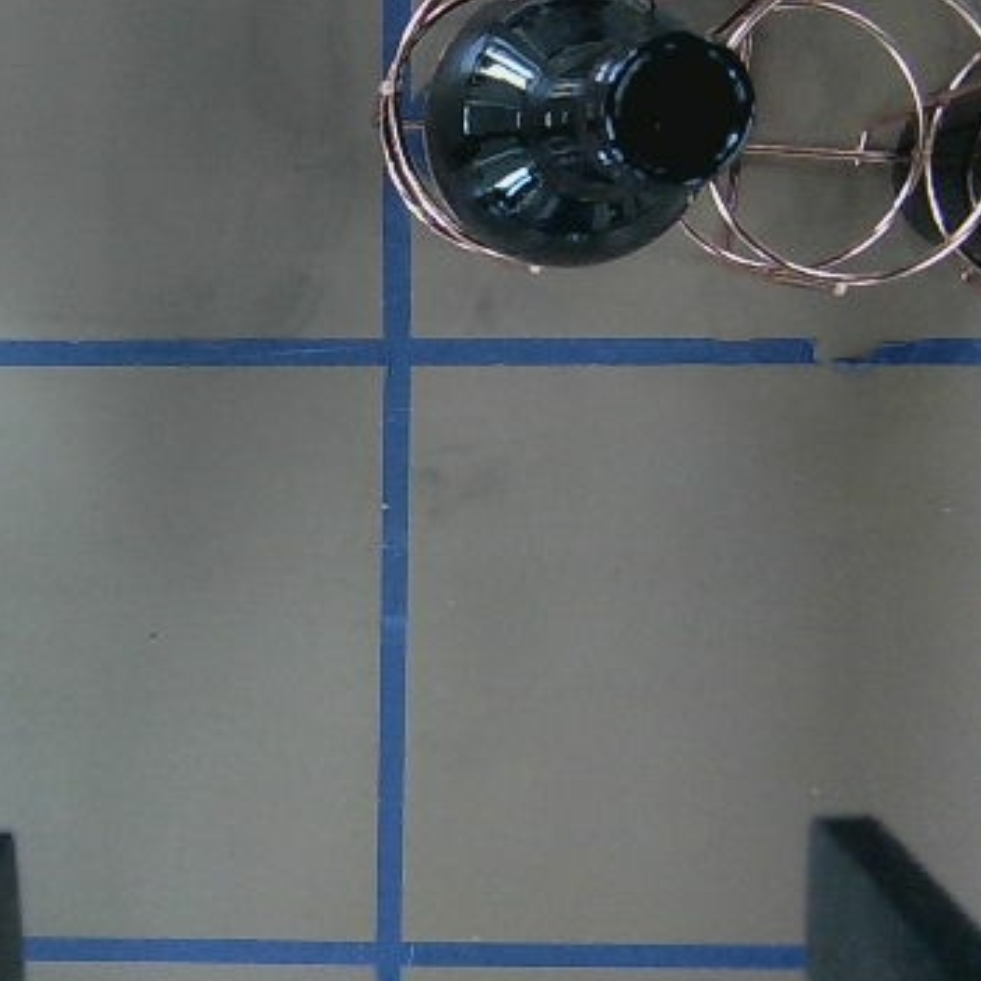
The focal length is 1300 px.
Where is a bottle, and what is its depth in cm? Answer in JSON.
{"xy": [585, 113], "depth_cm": 23.3}
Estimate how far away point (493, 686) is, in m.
0.502
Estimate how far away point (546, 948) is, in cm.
51.4
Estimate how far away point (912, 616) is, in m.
0.495
